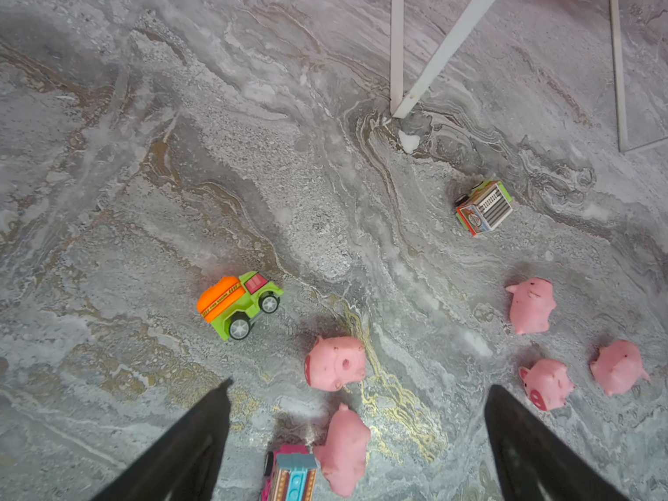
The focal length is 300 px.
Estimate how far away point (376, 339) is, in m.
0.24
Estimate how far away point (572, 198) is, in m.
0.31
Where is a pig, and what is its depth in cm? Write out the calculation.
Pixel: (341, 456)
Edge pixels: (325, 440), (365, 464)
Apparent size = √((365 - 325)² + (464 - 440)²) = 47 px
Actual size ≈ 3.0 cm
Depth = focal length · actual size / apparent size = 300 · 3.0 / 47 = 19.1 cm
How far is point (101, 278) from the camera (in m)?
0.19
